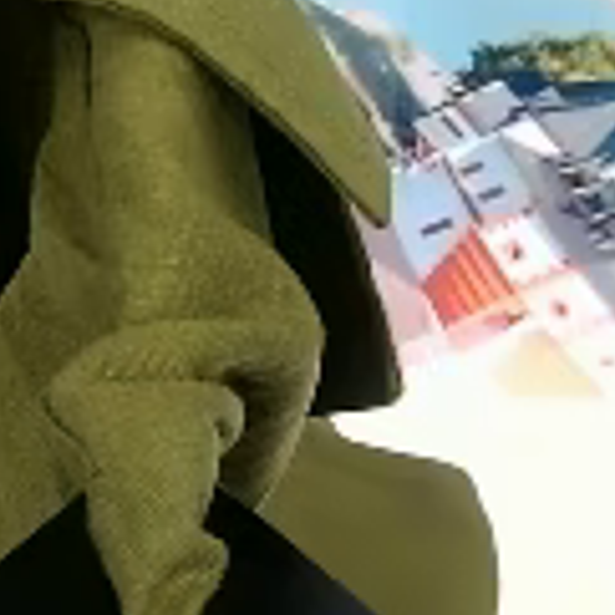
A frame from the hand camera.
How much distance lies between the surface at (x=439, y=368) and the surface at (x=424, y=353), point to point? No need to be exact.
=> 1 cm
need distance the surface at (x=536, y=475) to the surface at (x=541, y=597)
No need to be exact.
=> 5 cm
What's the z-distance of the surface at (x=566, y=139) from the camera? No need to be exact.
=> 62 cm
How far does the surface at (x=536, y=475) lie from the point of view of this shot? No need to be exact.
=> 51 cm
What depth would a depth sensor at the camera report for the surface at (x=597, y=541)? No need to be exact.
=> 49 cm
